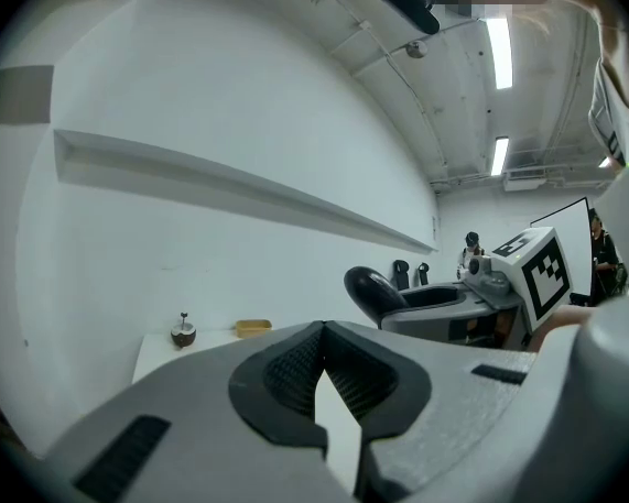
[request] In this image, which is closer: point 240,268 or point 421,192?
[reply] Point 240,268 is nearer.
[request] 1 m: is point 181,165 farther than that from the camera?
[reply] Nope
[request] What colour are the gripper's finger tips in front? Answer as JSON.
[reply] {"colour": "black"}
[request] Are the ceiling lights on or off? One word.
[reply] On
[request] If I'm looking through this camera, how far away is point 444,225?
[reply] Around 3.774 m.
[request] Could you estimate how far the spot at 372,290 is from the camera?
[reply] I'd say 0.158 m.
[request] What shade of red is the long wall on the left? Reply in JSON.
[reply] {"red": false, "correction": "The wall is white, not red."}
